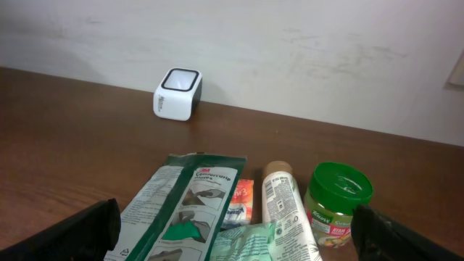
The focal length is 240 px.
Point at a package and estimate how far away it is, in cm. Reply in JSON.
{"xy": [237, 218], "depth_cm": 28.3}
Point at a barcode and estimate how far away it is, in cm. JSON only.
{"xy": [270, 191], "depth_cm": 31.0}
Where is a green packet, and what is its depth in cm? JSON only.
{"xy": [172, 214], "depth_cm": 27.4}
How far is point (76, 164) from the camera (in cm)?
37.9
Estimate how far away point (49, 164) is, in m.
0.375
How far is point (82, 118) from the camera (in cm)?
51.5
